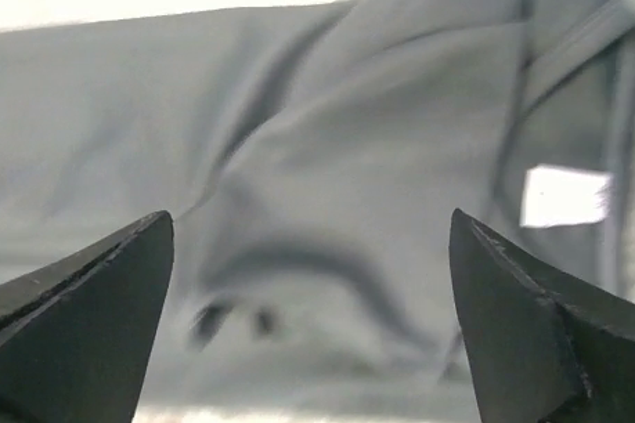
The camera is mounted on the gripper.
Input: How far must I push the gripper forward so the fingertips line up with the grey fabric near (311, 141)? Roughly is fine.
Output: 9 cm
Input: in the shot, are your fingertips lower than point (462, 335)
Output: no
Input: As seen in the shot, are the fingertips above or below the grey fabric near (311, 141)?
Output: below
